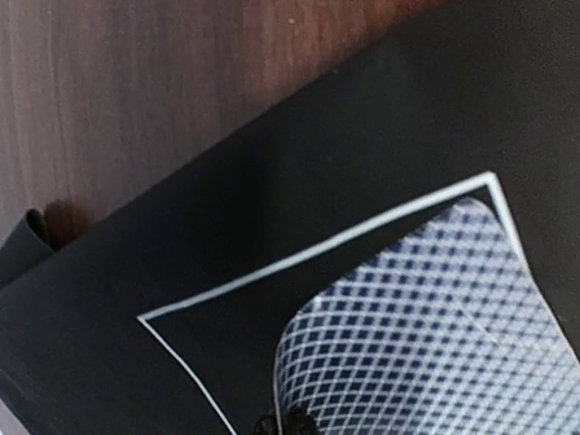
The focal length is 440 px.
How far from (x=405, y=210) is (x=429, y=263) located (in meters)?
0.01

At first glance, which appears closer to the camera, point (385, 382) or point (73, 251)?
point (385, 382)

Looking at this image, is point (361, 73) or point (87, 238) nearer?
point (361, 73)

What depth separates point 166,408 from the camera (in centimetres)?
13.1

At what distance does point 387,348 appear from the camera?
0.09 meters

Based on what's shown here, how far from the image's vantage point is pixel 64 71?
119 mm

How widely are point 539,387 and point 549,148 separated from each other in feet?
0.16

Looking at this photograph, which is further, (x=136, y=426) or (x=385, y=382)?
(x=136, y=426)

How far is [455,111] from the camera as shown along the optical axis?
0.07m

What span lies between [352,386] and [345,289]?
0.02 metres

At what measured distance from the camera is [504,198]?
71 millimetres

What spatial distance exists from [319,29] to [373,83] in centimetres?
2.0

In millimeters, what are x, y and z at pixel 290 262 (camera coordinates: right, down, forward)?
(0, 10, 93)

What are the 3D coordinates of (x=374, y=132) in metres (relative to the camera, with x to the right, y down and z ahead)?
(0.015, -0.015, 0.076)

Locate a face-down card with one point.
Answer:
(451, 339)

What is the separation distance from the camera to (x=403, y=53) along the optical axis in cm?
6.9

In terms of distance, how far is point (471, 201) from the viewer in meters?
0.07

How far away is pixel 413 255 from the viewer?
0.08 meters
